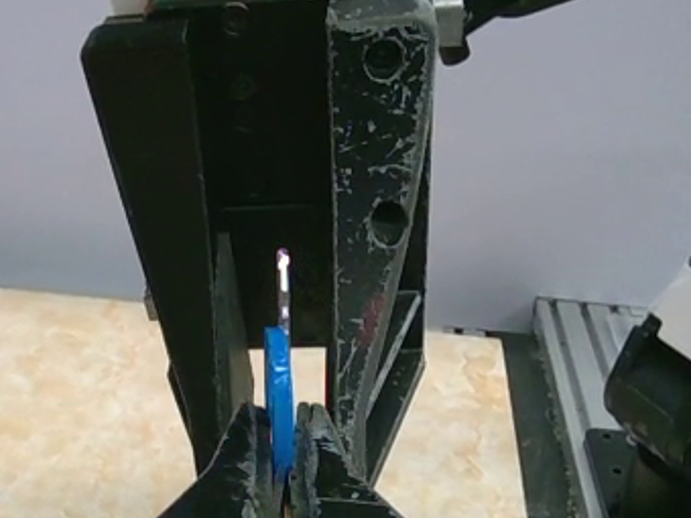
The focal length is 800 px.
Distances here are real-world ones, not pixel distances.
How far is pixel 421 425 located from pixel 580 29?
0.361 m

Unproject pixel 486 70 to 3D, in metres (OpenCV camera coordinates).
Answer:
(0.122, -0.165, 0.723)

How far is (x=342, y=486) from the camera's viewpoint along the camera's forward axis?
10.1 centimetres

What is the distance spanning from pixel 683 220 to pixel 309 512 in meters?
0.752

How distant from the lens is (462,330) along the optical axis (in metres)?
0.798

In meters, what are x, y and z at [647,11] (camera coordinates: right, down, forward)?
(0.248, -0.204, 0.694)

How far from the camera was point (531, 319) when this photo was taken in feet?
2.709

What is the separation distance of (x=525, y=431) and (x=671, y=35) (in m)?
0.354

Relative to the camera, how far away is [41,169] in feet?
2.603

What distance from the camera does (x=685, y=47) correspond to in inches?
27.71

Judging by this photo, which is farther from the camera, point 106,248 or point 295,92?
point 106,248

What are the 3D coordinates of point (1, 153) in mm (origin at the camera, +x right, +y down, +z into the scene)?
(-350, -108, 790)

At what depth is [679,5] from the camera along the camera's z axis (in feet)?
2.263

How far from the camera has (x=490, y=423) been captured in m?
0.633

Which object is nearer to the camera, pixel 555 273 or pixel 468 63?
pixel 468 63

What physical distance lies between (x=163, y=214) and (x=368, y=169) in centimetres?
4.5

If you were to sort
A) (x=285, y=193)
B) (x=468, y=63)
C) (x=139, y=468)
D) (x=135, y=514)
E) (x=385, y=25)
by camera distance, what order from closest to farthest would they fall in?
1. (x=385, y=25)
2. (x=285, y=193)
3. (x=135, y=514)
4. (x=139, y=468)
5. (x=468, y=63)

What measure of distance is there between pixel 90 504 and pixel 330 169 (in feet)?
1.378

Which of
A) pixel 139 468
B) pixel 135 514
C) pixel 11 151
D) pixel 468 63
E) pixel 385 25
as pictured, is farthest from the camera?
pixel 11 151

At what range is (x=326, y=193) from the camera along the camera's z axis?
0.186 meters

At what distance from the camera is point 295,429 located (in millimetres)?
126

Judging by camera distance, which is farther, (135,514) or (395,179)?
(135,514)

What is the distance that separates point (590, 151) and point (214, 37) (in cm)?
63.1
